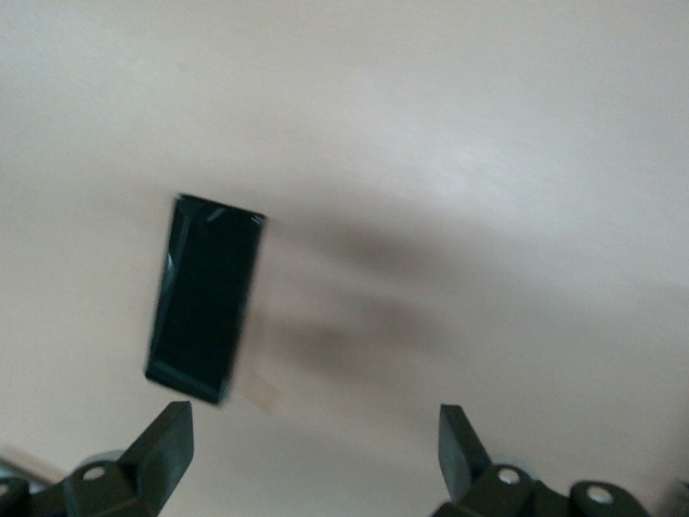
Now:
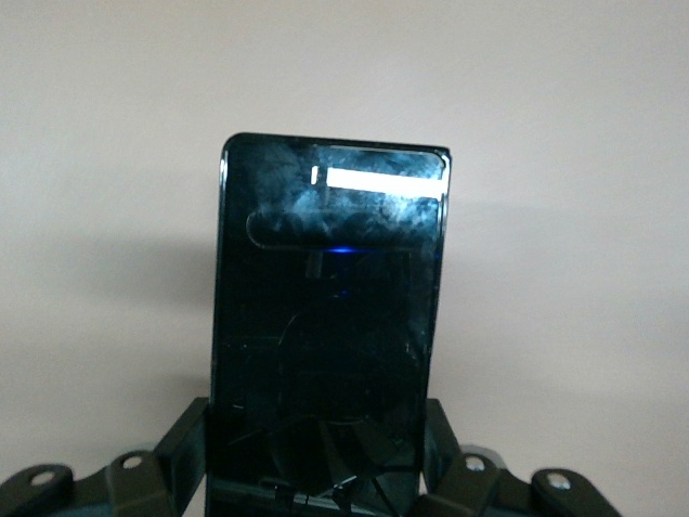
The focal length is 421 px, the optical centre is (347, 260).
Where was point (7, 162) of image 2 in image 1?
[102, 98]
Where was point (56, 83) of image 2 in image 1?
[137, 53]
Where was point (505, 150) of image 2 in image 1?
[411, 151]
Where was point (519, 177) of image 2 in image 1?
[417, 172]
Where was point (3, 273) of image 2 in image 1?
[90, 167]
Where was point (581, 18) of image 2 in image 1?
[487, 67]
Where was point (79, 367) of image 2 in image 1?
[123, 234]
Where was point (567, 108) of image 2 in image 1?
[462, 131]
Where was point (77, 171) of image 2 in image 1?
[140, 112]
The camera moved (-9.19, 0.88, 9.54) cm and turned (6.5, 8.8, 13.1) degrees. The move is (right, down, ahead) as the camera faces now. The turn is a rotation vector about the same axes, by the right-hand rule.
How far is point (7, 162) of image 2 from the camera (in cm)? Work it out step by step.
Same point in image 1: (102, 98)
Lens distortion: small
Corrected for the turn = (102, 98) rotated by (-6.5, -8.8, -13.1) degrees = (-13, 207)
Parallax in y = 207 - 162 = 45 px
Pixels from centre = 207 - 260 = -53 px
Depth = (focal length × move down - pixels from centre × move ahead) / parallax = (421 × 0.88 - (-53) × 9.54) / 45 = (370.48 - (-505.62)) / 45 = 876.1 / 45 = 19.5 cm
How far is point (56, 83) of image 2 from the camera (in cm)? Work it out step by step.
Same point in image 1: (137, 53)
Lens distortion: small
Corrected for the turn = (137, 53) rotated by (-6.5, -8.8, -13.1) degrees = (21, 154)
Parallax in y = 154 - 83 = 71 px
Pixels from centre = 154 - 260 = -106 px
Depth = (focal length × move down - pixels from centre × move ahead) / parallax = (421 × 0.88 - (-106) × 9.54) / 71 = (370.48 - (-1011.24)) / 71 = 1381.72 / 71 = 19.5 cm
